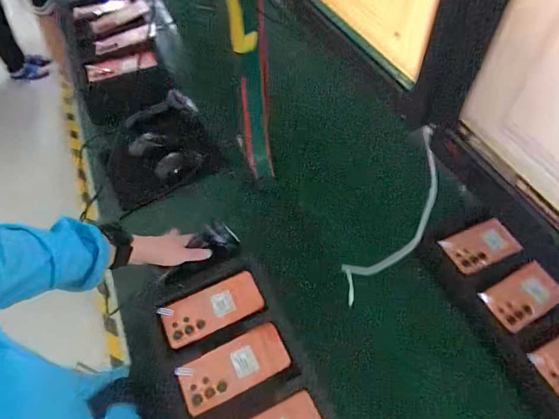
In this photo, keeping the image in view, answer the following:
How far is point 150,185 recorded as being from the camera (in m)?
0.85

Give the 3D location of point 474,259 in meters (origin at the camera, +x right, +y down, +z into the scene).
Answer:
(0.371, 0.094, 0.692)

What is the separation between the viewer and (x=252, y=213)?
797mm

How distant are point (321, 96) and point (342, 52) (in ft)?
0.42

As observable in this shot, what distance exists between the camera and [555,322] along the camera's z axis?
614mm

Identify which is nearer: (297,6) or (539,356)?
(297,6)

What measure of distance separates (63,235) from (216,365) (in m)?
0.30

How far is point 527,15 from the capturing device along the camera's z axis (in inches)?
7.46

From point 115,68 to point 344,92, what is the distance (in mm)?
633

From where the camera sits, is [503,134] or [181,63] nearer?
[503,134]

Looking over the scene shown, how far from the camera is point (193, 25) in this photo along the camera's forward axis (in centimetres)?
120.0

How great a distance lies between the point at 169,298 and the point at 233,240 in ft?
0.50

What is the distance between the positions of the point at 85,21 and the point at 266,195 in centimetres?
75.5

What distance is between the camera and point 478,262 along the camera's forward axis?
27.02 inches

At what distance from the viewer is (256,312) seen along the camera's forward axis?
0.63 m

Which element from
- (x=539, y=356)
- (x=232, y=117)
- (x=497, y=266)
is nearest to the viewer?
(x=539, y=356)

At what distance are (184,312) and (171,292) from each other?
1.71 inches

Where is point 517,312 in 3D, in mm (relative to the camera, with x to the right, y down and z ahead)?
(411, 177, 629)

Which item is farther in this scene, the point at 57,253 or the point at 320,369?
the point at 320,369

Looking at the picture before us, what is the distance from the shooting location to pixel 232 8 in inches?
21.63

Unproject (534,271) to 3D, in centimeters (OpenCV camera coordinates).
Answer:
(45.8, 11.1, 65.5)

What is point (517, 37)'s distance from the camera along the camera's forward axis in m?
0.20

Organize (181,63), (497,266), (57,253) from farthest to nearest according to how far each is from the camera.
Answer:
(181,63) > (497,266) > (57,253)
